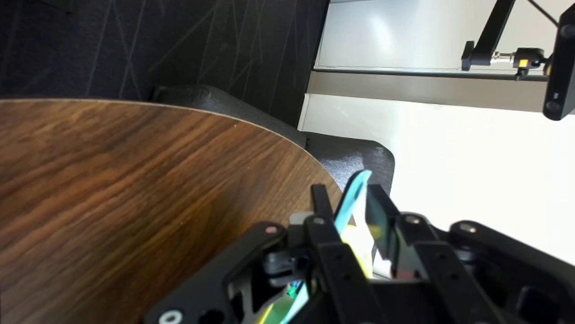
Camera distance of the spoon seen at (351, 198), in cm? 16.1
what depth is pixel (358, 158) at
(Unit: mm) 1444
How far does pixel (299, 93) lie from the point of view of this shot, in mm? 1983
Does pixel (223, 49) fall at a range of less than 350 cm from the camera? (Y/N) Y
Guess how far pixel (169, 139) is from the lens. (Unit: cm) 16.1
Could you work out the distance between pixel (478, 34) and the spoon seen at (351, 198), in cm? 194.3
